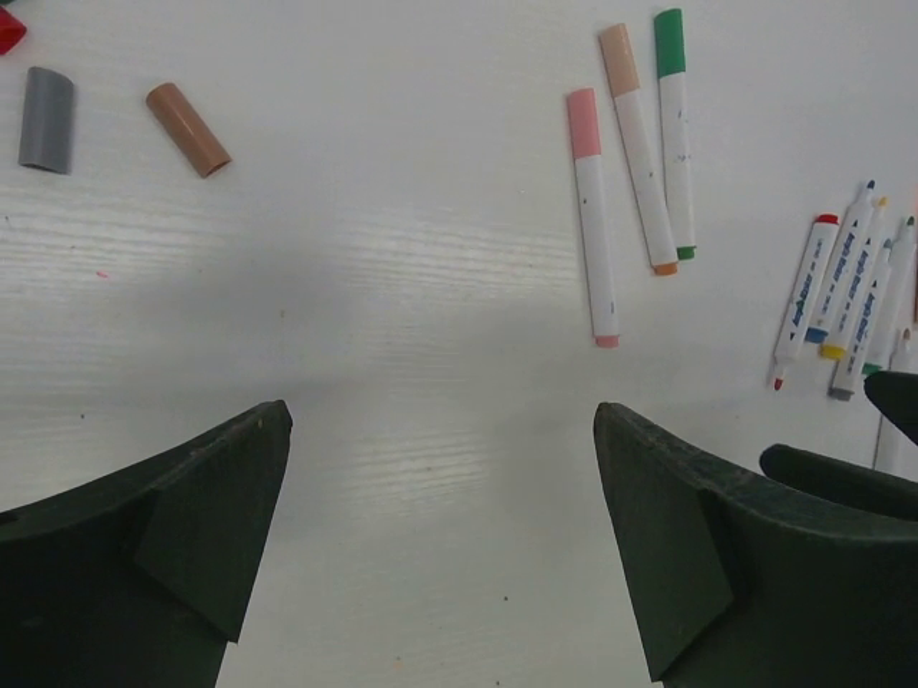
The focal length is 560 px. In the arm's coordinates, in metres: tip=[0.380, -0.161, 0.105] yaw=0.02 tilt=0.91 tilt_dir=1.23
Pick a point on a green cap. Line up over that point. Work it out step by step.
Green cap: at (669, 40)
Going straight down, the gripper lands at: (357, 379)
Offset right in the picture ≈ 0.154 m
Offset up in the picture ≈ 0.161 m
Picture right, in the arm's axes = (cos(yaw), sin(yaw)) = (cos(0.02), sin(0.02)) = (1.000, 0.020)
Picture up, in the arm's axes = (-sin(yaw), cos(yaw)) = (-0.020, 1.000)
Move = offset right × picture right + offset up × picture up = 0.154 × (1.000, 0.020) + 0.161 × (-0.020, 1.000) = (0.151, 0.164) m
New position = tip + move = (0.380, -0.161) + (0.151, 0.164) = (0.531, 0.003) m
Distance to move = √(0.151² + 0.164²) = 0.223 m
Already lined up (within 0.02 m)? 0.223 ≥ 0.02, so no
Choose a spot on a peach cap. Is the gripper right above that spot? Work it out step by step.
Peach cap: at (618, 58)
Going straight down, the gripper lands at: (357, 379)
Offset right in the picture ≈ 0.124 m
Offset up in the picture ≈ 0.148 m
Picture right, in the arm's axes = (cos(yaw), sin(yaw)) = (cos(0.02), sin(0.02)) = (1.000, 0.020)
Picture up, in the arm's axes = (-sin(yaw), cos(yaw)) = (-0.020, 1.000)
Move = offset right × picture right + offset up × picture up = 0.124 × (1.000, 0.020) + 0.148 × (-0.020, 1.000) = (0.121, 0.150) m
New position = tip + move = (0.380, -0.161) + (0.121, 0.150) = (0.501, -0.011) m
Distance to move = √(0.121² + 0.150²) = 0.193 m
Lined up (within 0.02 m)? 0.193 ≥ 0.02, so no
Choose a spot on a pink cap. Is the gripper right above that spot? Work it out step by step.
Pink cap: at (581, 122)
Going straight down, the gripper lands at: (357, 379)
Offset right in the picture ≈ 0.105 m
Offset up in the picture ≈ 0.116 m
Picture right, in the arm's axes = (cos(yaw), sin(yaw)) = (cos(0.02), sin(0.02)) = (1.000, 0.020)
Picture up, in the arm's axes = (-sin(yaw), cos(yaw)) = (-0.020, 1.000)
Move = offset right × picture right + offset up × picture up = 0.105 × (1.000, 0.020) + 0.116 × (-0.020, 1.000) = (0.103, 0.118) m
New position = tip + move = (0.380, -0.161) + (0.103, 0.118) = (0.483, -0.043) m
Distance to move = √(0.103² + 0.118²) = 0.157 m
Lined up (within 0.02 m)? 0.157 ≥ 0.02, so no
